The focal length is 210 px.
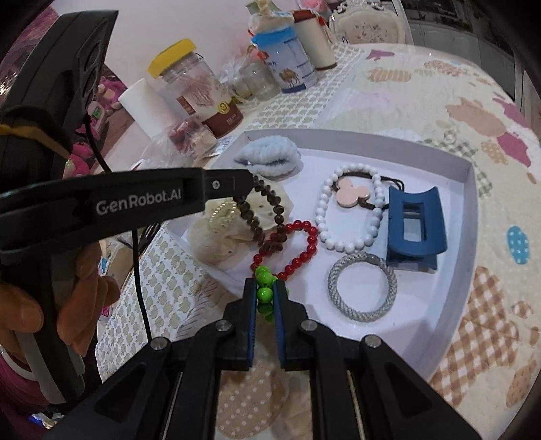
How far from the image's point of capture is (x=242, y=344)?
0.235 ft

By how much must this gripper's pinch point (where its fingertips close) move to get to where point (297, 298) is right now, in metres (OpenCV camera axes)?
(0.031, 0.022, 0.044)

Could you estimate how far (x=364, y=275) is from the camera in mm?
154

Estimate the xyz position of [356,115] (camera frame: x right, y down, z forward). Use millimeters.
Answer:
(151, -183, 265)

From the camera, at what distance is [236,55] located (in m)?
0.447

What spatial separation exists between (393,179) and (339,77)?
0.372 meters

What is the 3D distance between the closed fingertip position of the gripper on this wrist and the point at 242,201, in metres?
0.063

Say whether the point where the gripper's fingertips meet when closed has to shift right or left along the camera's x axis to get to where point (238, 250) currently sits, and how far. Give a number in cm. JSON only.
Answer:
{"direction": "left", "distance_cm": 2.5}

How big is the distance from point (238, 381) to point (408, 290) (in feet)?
0.550

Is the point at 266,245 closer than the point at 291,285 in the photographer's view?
No

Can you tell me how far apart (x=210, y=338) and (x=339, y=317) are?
4.58 inches

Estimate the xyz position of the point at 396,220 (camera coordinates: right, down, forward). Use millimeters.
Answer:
(103, -8, 133)

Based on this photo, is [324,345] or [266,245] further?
[266,245]

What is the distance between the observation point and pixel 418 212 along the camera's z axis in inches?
5.62

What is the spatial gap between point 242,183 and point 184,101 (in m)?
0.379

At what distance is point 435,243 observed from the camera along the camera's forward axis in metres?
0.106

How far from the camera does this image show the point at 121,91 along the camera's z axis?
0.333 metres

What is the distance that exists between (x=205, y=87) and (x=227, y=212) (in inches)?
12.78

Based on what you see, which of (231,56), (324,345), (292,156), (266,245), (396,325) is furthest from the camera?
(231,56)

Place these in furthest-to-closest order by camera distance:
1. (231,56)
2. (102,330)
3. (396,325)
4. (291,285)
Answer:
(231,56) > (102,330) > (291,285) > (396,325)

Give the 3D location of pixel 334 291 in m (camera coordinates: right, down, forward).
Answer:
(0.060, 0.048, 0.155)

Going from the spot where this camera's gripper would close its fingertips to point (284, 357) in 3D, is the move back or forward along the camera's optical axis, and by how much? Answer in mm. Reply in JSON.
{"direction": "back", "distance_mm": 63}

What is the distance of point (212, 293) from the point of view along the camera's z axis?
0.733ft

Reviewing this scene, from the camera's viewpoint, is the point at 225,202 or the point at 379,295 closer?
the point at 379,295

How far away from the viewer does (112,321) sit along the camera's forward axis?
11.49 inches

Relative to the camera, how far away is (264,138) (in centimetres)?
25.8

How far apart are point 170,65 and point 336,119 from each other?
34.3 cm
